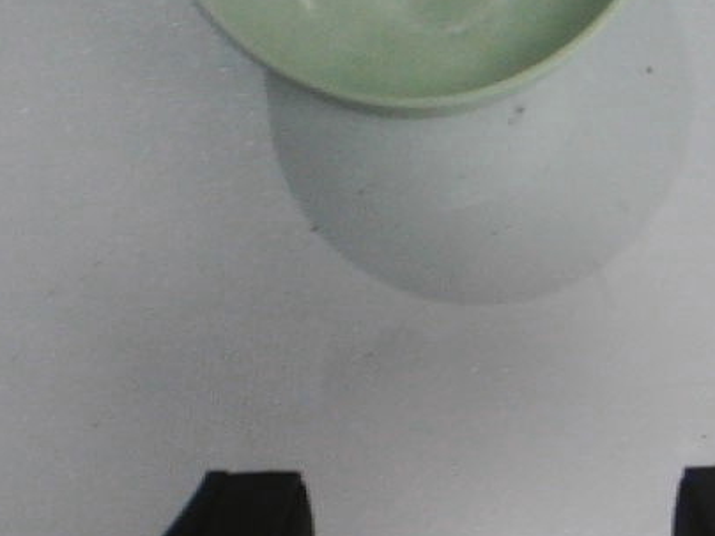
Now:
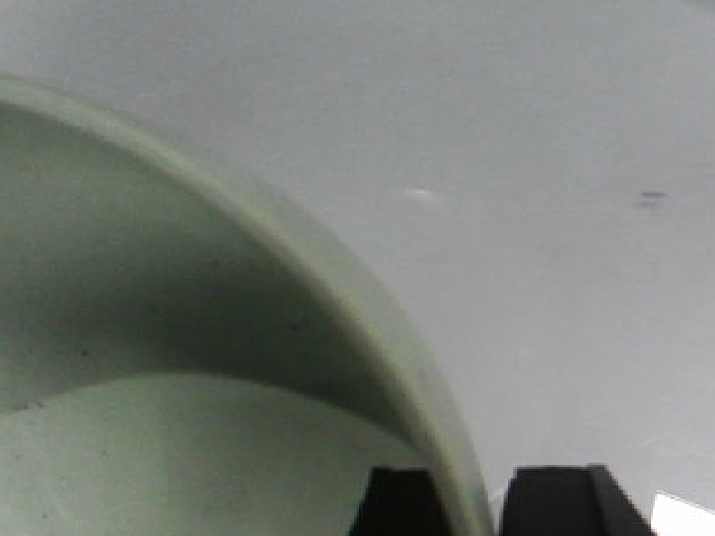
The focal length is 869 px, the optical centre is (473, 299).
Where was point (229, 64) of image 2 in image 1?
out of view
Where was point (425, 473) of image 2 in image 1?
on the gripper
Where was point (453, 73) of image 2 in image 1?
out of view
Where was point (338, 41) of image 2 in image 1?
out of view
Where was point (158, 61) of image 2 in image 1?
out of view
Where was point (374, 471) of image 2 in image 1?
on the gripper
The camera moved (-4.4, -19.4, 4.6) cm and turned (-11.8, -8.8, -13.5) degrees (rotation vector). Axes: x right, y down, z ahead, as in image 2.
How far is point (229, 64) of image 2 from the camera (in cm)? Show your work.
In image 1: out of view, so can't triangulate
Depth ≈ 22.6 cm
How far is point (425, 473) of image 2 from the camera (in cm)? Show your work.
In image 1: it moves with the camera, so can't triangulate
Depth ≈ 11.3 cm
